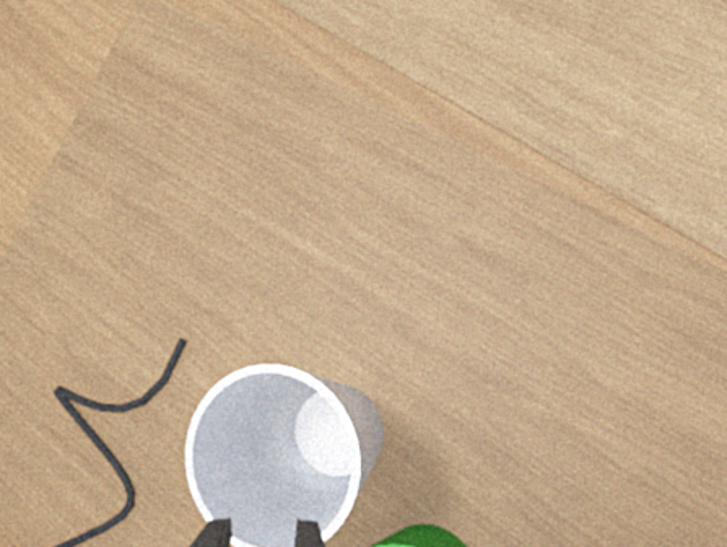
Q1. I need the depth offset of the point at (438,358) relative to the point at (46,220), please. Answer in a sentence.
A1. I'd say -3.4 inches.

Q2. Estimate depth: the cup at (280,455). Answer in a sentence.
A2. It's about 12.4 inches away.

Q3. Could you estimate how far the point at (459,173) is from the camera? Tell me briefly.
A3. 13.5 inches, roughly.

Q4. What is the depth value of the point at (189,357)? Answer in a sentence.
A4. That's 14.5 inches.

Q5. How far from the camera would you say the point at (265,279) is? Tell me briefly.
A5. Looks like 14.3 inches.

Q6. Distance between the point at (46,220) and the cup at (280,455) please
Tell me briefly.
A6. ~10.3 inches

